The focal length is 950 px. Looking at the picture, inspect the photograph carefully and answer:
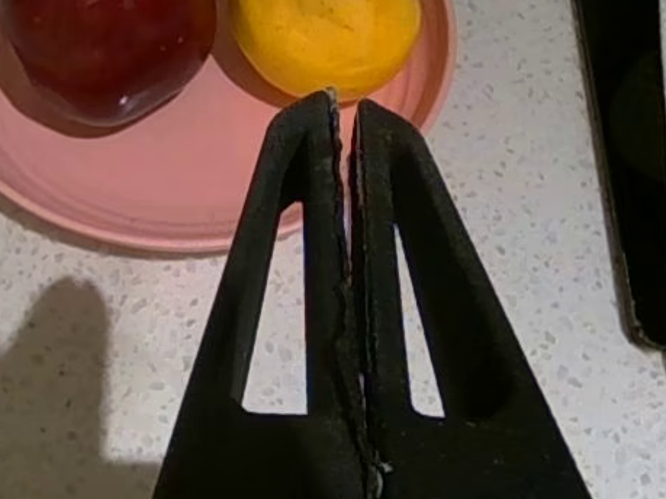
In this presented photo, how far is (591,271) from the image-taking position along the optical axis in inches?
13.62

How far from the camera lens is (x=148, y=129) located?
341mm

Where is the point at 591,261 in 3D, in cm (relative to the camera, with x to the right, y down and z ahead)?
(9.1, 0.4, 34.8)

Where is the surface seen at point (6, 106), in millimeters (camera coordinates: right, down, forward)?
(-120, -52, 335)

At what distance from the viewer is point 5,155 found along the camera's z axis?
326mm

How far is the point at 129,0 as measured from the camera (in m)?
0.281

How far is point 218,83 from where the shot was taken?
1.151 feet

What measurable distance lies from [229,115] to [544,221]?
12.1 cm

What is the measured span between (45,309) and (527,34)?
0.225 m

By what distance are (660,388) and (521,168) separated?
0.092 m

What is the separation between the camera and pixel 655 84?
38.6cm

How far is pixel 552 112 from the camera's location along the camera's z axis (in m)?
0.379

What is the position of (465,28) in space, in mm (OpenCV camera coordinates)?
(55, -93, 395)

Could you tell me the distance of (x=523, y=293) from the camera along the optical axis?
13.32 inches

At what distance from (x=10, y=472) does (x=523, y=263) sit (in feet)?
0.610

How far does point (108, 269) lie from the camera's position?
0.321 meters
